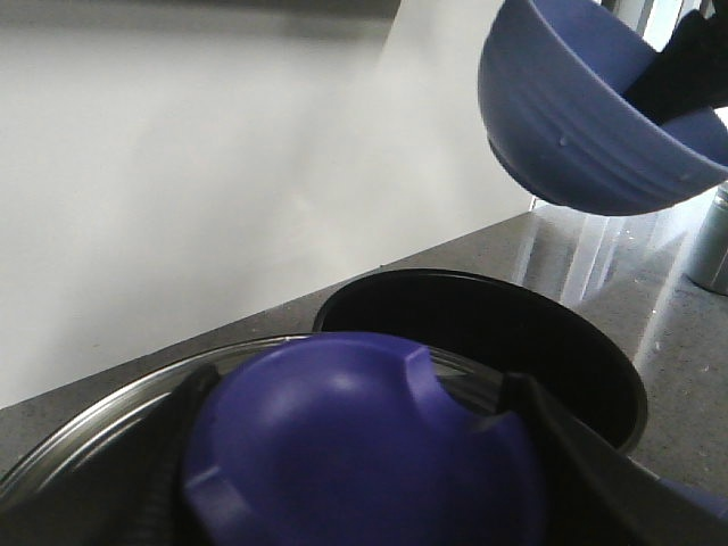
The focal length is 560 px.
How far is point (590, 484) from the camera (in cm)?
7.0
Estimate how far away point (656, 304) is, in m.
0.67
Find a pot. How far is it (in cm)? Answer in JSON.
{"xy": [479, 340], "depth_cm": 39.2}
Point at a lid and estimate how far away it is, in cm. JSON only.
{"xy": [102, 428], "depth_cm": 22.0}
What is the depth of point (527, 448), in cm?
8.8
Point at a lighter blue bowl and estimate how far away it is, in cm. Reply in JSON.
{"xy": [592, 108], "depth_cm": 23.5}
